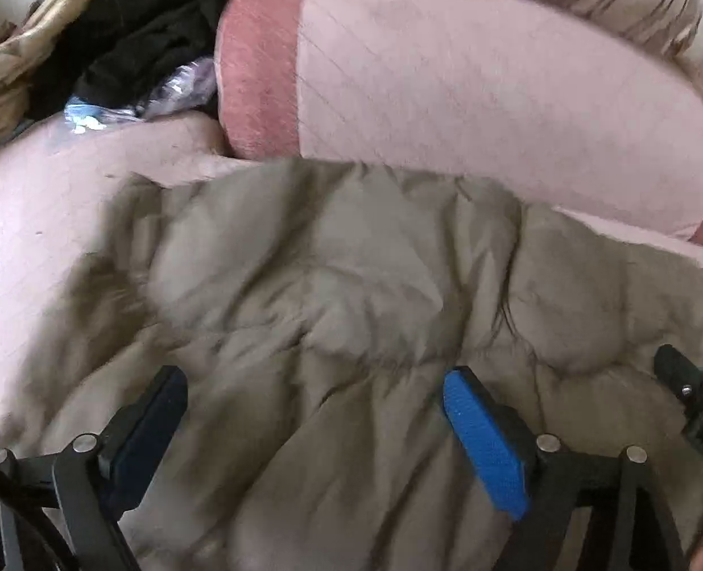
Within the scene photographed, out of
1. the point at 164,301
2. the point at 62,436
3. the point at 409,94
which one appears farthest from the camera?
the point at 409,94

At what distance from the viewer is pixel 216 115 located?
0.37 metres

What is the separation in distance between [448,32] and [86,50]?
48.1 centimetres

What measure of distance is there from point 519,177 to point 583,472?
33.4 centimetres

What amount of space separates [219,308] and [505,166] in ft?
1.03

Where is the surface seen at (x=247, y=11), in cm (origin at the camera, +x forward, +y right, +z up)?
(27.1, -10.1, 28.7)

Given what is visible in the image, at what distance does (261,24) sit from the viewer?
26.7cm

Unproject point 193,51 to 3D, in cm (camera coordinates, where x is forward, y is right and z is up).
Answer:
(32.7, -18.8, 28.9)

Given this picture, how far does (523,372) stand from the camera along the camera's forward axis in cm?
11.6

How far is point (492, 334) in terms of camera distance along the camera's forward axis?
0.407 feet

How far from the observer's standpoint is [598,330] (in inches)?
4.67

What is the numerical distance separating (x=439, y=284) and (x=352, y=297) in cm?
3.2

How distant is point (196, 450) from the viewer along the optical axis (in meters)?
0.10

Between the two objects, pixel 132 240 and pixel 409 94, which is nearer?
pixel 132 240

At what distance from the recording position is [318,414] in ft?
0.35

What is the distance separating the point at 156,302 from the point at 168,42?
0.39 metres

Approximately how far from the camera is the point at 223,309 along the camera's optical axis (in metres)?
0.13

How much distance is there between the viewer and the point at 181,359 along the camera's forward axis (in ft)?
0.40

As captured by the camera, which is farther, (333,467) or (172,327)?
(172,327)

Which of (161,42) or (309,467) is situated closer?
(309,467)

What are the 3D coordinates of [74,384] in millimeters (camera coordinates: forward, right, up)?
(109, -115, -44)

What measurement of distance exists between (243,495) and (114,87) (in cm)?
46.0

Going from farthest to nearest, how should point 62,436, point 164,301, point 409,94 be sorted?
1. point 409,94
2. point 164,301
3. point 62,436
